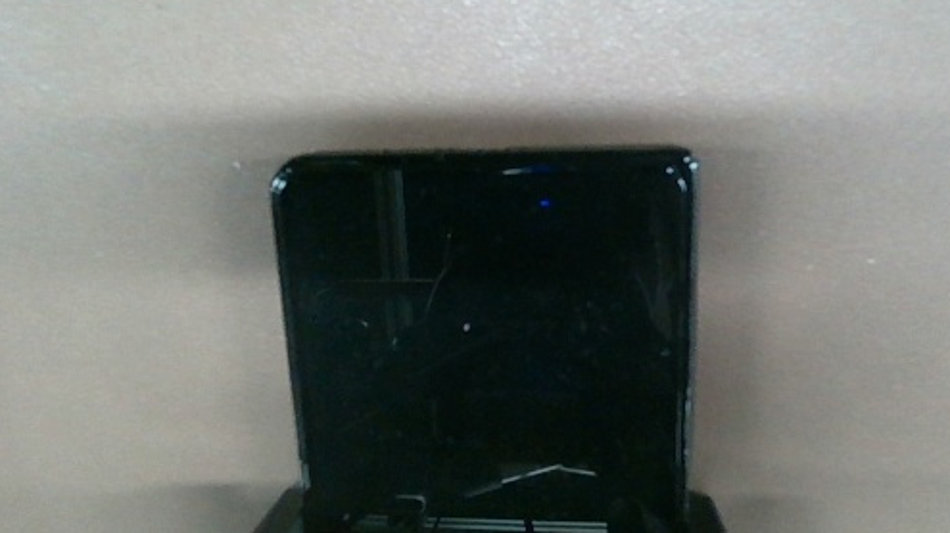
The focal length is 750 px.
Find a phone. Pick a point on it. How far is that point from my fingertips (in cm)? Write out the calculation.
Where the fingertips would meet: pixel (504, 522), depth ≈ 16.4 cm
Phone: pixel (492, 305), depth ≈ 12.8 cm
Ahead = object depth - fingertip depth = 12.8 - 16.4 = -3.6 cm
Right of the fingertips ≈ 0.0 cm
Down from the fingertips ≈ -5.1 cm
Distance = √(ahead² + right² + down²) = √((-3.6)² + 0.0² + (-5.1)²) = 6.2 cm
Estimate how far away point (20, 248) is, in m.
0.141
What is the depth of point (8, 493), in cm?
15.2
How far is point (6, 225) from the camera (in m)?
0.141
